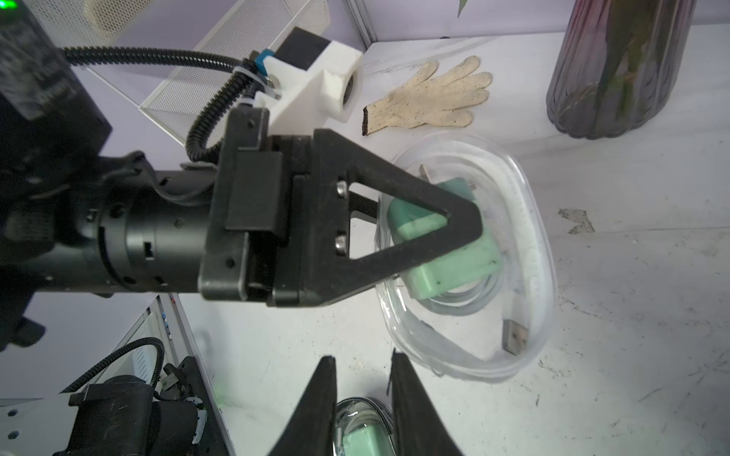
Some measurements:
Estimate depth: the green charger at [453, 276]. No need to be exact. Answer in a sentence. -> The camera sees the green charger at [453, 276] at a depth of 12 centimetres.
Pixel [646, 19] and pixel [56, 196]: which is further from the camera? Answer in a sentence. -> When pixel [646, 19] and pixel [56, 196] are compared by camera distance, the farther is pixel [646, 19].
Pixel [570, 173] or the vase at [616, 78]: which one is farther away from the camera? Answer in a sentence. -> In this photo, of pixel [570, 173] and the vase at [616, 78], the more distant one is pixel [570, 173].
